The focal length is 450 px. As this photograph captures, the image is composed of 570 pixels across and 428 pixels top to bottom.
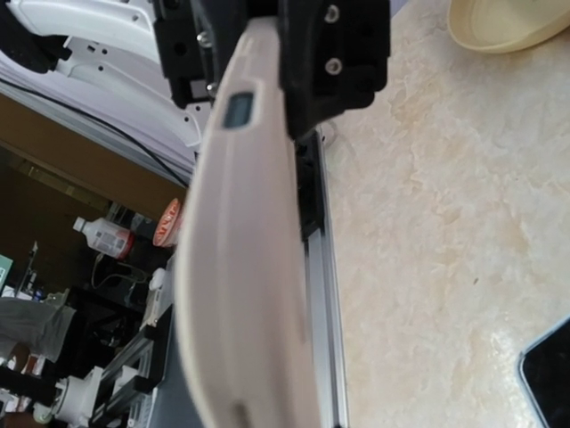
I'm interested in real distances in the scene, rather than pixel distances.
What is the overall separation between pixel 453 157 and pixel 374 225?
4.08 inches

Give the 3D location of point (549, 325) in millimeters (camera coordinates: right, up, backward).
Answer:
(163, -67, -247)

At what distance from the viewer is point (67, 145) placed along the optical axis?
1608 millimetres

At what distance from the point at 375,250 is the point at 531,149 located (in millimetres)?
170

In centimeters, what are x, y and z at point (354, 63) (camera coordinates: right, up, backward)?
(3.2, 6.5, -19.0)

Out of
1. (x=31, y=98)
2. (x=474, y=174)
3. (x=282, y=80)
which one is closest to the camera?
(x=282, y=80)

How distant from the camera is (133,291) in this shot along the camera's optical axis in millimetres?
3492

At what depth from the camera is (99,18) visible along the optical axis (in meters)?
0.330

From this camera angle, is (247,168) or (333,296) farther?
(333,296)

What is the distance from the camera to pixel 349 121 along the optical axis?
0.592 m

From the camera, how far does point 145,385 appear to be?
76.7 centimetres

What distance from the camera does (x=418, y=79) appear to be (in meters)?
0.492

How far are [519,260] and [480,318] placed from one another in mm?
48

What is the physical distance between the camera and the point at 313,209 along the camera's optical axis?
0.546m

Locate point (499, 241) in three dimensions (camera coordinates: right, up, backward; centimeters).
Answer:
(15.7, -1.9, -30.8)

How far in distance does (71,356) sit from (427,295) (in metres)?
2.850

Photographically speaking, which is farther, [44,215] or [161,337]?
[44,215]

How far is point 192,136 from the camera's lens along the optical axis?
516 millimetres

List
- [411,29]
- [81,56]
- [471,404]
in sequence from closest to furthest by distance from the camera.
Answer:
[471,404], [81,56], [411,29]

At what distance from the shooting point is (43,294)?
320.2 centimetres

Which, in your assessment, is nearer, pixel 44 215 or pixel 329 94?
pixel 329 94

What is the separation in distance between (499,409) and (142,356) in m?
0.771

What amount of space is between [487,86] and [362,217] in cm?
17.9
